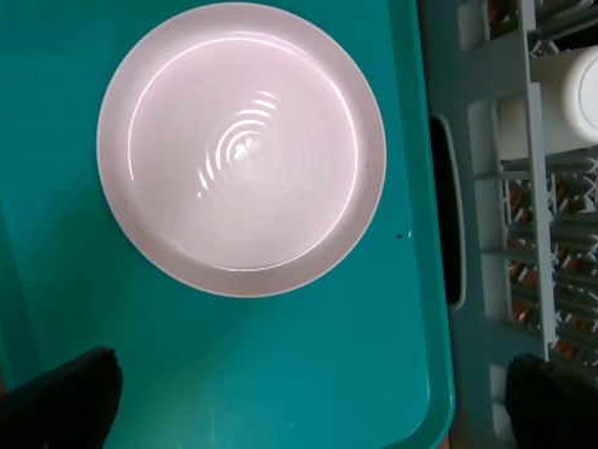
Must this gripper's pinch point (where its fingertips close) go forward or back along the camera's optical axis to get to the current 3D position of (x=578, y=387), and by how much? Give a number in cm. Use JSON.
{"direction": "back", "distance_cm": 2.3}

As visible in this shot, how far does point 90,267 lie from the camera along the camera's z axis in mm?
259

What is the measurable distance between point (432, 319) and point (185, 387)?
199 mm

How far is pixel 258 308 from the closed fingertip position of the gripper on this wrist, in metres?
0.203

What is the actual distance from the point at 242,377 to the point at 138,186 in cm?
15.1

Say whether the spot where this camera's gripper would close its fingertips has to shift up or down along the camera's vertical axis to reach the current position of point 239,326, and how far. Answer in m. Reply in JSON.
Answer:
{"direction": "down", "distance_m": 0.039}

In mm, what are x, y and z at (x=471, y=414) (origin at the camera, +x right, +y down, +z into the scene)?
(141, 155, 321)

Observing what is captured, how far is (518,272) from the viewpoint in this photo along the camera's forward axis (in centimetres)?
27.4

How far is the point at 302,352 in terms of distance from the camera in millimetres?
306

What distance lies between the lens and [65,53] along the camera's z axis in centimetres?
24.5

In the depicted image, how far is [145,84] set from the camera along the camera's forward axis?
24.9 centimetres

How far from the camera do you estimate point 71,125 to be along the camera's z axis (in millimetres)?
249

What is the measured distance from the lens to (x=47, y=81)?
0.244 meters

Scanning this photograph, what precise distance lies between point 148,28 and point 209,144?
0.080 metres

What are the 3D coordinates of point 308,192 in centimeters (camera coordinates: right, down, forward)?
(0.7, -2.3, 29.3)

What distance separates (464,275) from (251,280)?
160 millimetres

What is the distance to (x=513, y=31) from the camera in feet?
0.750

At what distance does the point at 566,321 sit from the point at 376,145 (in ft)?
0.829

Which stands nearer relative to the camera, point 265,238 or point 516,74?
point 516,74

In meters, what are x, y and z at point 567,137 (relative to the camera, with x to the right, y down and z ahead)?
(0.159, -0.051, 0.232)

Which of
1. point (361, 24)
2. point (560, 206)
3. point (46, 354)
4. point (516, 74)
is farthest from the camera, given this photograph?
point (560, 206)

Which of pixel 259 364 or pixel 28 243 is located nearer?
pixel 28 243

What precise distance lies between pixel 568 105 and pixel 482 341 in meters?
0.173

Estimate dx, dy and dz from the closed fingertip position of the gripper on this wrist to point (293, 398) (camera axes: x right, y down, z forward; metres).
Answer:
(-0.007, 0.098, 0.212)

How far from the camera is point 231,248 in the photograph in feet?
0.922

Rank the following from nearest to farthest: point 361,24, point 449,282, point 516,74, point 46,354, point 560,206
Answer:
point 516,74 < point 46,354 < point 361,24 < point 449,282 < point 560,206
